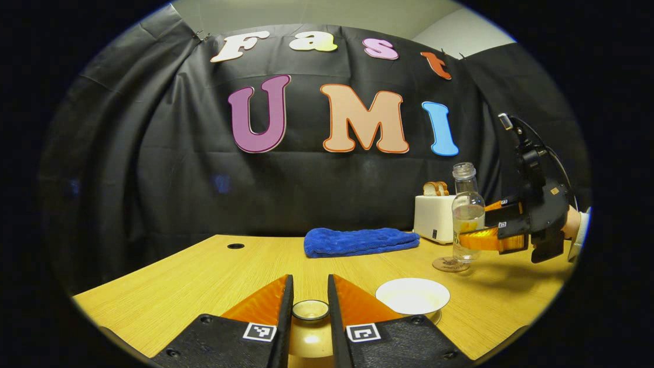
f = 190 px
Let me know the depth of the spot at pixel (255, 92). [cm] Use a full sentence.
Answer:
The camera is separated from the spot at pixel (255, 92) by 62.2 cm.
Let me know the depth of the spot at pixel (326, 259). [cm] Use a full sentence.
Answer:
The camera is separated from the spot at pixel (326, 259) by 43.9 cm.
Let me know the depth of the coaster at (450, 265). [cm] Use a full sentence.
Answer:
The camera is separated from the coaster at (450, 265) by 30.4 cm.
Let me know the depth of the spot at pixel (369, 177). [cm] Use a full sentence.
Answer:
The camera is separated from the spot at pixel (369, 177) by 67.2 cm.
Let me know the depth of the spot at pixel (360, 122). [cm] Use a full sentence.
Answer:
The camera is separated from the spot at pixel (360, 122) by 66.5 cm.
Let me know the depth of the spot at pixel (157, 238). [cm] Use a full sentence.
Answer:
The camera is separated from the spot at pixel (157, 238) by 43.9 cm.
